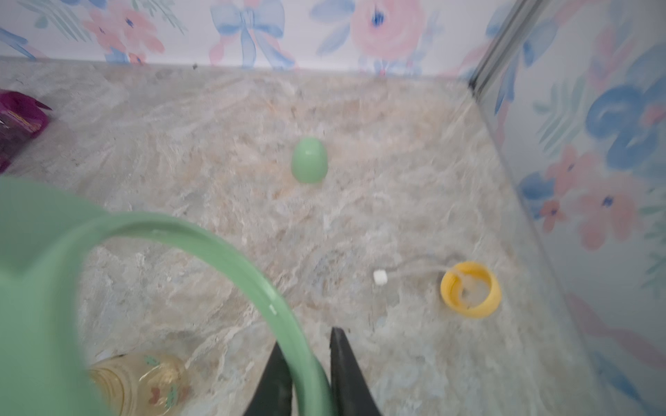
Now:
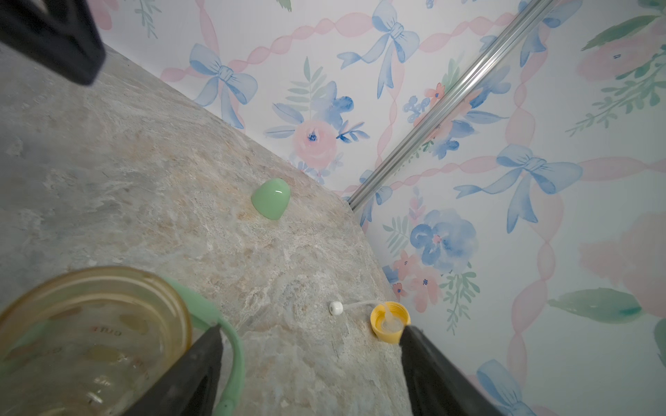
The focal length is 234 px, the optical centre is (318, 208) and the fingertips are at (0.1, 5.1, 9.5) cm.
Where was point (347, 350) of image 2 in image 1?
[390, 322]
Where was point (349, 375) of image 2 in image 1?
[385, 350]
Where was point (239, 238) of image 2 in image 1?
[273, 221]
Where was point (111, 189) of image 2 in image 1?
[176, 217]
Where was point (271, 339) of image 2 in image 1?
[293, 318]
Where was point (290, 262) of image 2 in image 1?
[329, 230]
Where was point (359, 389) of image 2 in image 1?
[397, 365]
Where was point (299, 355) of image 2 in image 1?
[321, 331]
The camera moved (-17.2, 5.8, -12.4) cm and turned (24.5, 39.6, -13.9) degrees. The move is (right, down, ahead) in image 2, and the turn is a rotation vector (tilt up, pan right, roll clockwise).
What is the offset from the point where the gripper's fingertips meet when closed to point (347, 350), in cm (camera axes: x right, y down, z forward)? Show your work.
Match in image 1: (390, 322)
Lens distortion: small
With the camera's turn undone = (390, 322) rotated by (-24.5, -39.6, 13.9) degrees = (147, 515)
Parallax in x = 147 - 347 = -200 px
Pixels from centre = 147 - 318 = -171 px
Depth = (focal length * move right - pixels from centre * move ahead) / parallax = (234 * (-17.2) - (-171) * (-12.4)) / (-200) = (-4024.8 - 2120.4) / (-200) = -6145.2 / (-200) = 30.7 cm
Right of the camera: about 3.8 cm
Down from the camera: about 17.5 cm
Offset = (right, down, depth) - fingertips = (3.8, 17.5, 30.7) - (0.1, 5.1, 9.5) = (3.7, 12.4, 21.2) cm
Is that point where the fingertips would close? no
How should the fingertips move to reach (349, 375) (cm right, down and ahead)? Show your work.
Match in image 1: (385, 350)
Lens distortion: small
With the camera's turn undone = (385, 350) rotated by (-24.5, -39.6, 13.9) degrees = (117, 591)
Parallax in x = 117 - 349 = -232 px
Pixels from centre = 117 - 318 = -201 px
Depth = (focal length * move right - pixels from centre * move ahead) / parallax = (234 * (-17.2) - (-201) * (-12.4)) / (-232) = (-4024.8 - 2492.4) / (-232) = -6517.2 / (-232) = 28.1 cm
Right of the camera: about 3.7 cm
Down from the camera: about 18.9 cm
Offset = (right, down, depth) - fingertips = (3.7, 18.9, 28.1) - (0.1, 5.1, 9.5) = (3.6, 13.8, 18.6) cm
Is that point where the fingertips would close? no
